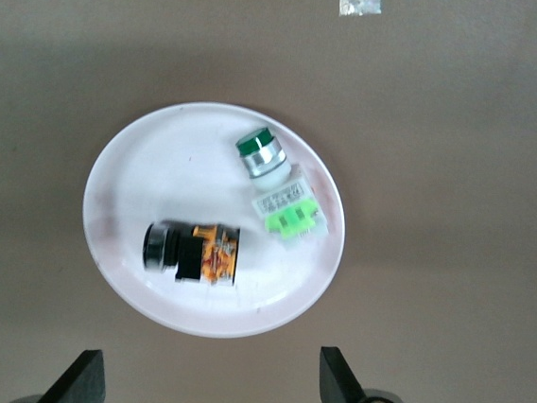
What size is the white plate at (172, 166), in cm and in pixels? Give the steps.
Real size ≈ 18.4 cm
Edge pixels: (83, 219), (343, 219)
Size in pixels = 343 − 83 = 260 px
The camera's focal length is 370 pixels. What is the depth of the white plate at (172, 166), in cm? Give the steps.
Depth = focal length × real size / size in pixels = 370 × 18.4 / 260 = 26.2 cm
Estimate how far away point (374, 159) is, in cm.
24.6
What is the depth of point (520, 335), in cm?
29.8
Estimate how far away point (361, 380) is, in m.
0.336
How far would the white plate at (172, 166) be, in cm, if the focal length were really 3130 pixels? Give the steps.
Depth = focal length × real size / size in pixels = 3130 × 18.4 / 260 = 221.5 cm
